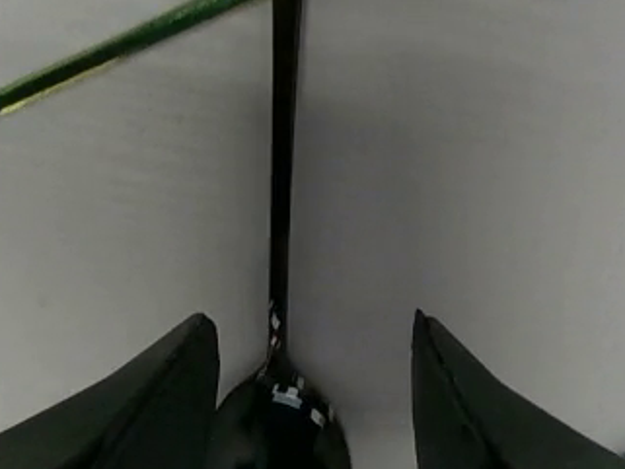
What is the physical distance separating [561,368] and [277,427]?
6.9cm

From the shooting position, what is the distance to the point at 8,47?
0.494 feet

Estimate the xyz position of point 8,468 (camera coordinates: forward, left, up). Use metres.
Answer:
(0.077, 0.030, -0.023)

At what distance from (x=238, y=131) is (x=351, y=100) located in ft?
0.08

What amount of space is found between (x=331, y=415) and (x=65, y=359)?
0.218ft

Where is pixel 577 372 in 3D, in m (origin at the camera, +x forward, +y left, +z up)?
(0.180, -0.064, -0.033)

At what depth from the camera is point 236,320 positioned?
0.18 meters

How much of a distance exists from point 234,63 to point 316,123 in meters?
0.02

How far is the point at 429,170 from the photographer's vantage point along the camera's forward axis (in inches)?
6.20

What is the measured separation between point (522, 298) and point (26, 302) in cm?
11.5

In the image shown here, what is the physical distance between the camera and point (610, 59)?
0.14 m

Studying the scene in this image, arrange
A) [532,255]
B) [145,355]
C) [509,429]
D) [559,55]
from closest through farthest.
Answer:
[509,429] < [145,355] < [559,55] < [532,255]

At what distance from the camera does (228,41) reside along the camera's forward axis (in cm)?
14.7

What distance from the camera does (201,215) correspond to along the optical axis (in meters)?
0.17

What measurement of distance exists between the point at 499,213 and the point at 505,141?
1.6cm

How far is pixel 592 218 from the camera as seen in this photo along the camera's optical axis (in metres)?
0.16

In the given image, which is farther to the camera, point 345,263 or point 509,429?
point 345,263

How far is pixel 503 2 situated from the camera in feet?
0.46

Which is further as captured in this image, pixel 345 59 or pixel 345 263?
pixel 345 263

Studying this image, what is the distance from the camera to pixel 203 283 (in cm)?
17.5

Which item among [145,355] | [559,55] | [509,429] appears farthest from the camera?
[559,55]

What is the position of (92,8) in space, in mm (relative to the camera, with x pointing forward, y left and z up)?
(146, 41, 42)
